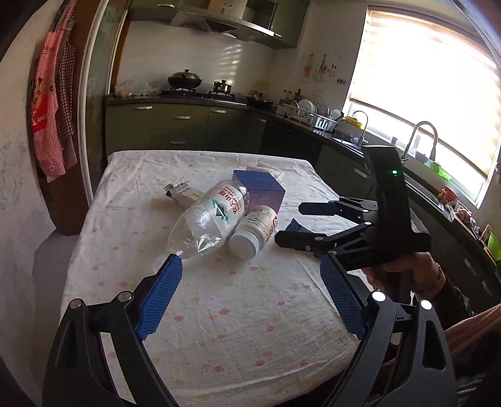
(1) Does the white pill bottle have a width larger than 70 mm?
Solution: nope
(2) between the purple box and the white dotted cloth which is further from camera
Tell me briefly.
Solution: It would be the purple box.
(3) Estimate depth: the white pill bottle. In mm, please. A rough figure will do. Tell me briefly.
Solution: 247 mm from the camera.
